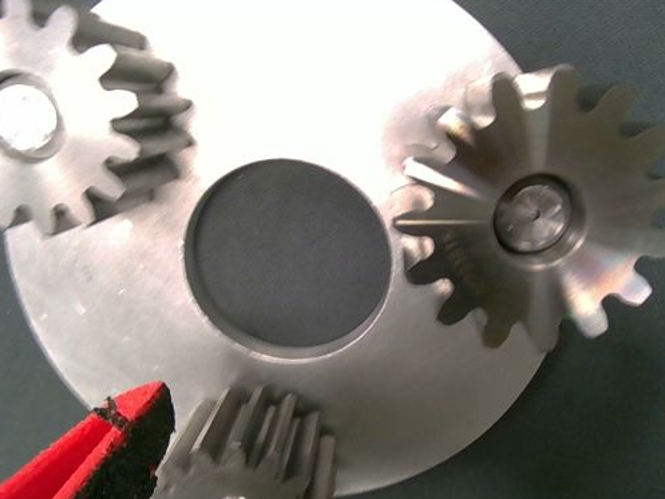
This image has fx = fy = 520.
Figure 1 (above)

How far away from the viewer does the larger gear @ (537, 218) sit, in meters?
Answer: 0.092 meters
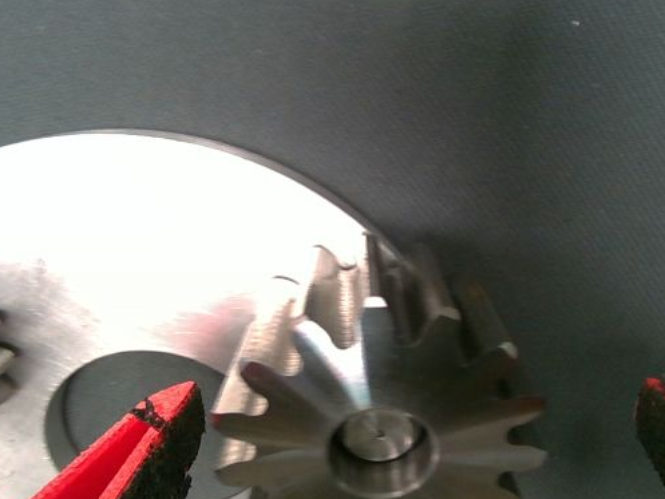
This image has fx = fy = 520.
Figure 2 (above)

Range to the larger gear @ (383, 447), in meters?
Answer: 0.082 meters
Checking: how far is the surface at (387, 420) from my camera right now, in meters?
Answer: 0.080 meters
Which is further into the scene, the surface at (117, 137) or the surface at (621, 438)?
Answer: the surface at (621, 438)
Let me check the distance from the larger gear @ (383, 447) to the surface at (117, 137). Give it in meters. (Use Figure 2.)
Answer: 0.071 meters
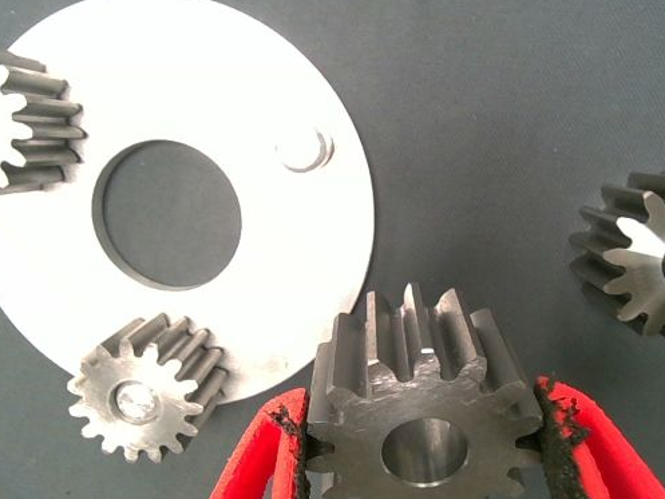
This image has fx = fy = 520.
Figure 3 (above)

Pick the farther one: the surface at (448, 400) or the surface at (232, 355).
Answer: the surface at (232, 355)
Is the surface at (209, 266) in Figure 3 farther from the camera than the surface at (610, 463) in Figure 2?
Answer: yep
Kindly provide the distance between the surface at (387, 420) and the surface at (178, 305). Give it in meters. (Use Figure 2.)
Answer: 0.049 meters
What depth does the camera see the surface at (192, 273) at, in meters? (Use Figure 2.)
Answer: 0.103 meters
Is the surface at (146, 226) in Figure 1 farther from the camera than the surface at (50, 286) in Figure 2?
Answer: yep
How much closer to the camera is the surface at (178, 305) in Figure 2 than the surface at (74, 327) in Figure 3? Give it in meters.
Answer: 0.083 meters
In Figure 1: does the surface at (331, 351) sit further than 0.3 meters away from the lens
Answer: nope
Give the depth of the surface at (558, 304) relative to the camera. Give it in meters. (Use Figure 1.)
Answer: 0.092 meters
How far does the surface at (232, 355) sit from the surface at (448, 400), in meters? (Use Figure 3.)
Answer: 0.118 meters
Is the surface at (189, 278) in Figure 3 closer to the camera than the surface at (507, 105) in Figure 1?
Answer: nope
